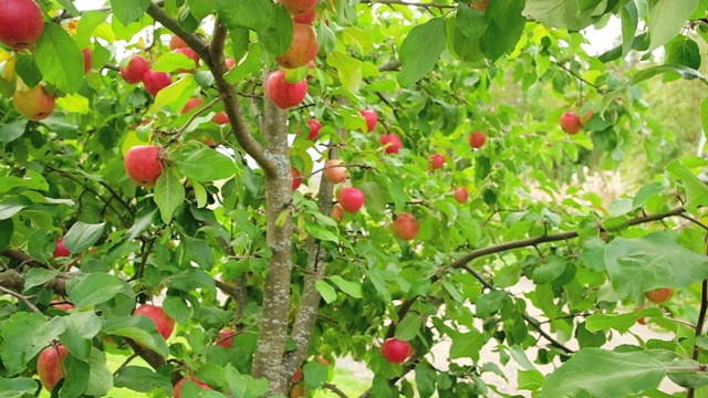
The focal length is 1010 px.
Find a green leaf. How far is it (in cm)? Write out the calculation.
Position in the image: (422, 51)
Endpoints: (402, 85), (439, 18)
Size in pixels = √((439 − 402)² + (85 − 18)²) = 77 px
Real size ≈ 8.7 cm
Depth = focal length × real size / size in pixels = 1010 × 8.7 / 77 = 114.1 cm
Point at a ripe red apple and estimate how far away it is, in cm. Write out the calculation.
Position in the image: (51, 365)
Endpoints: (47, 389), (58, 344)
Size in pixels = √((58 − 47)² + (389 − 344)²) = 46 px
Real size ≈ 5.9 cm
Depth = focal length × real size / size in pixels = 1010 × 5.9 / 46 = 129.5 cm
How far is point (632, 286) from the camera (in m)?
0.999
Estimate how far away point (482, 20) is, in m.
1.071
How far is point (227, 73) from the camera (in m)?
1.317
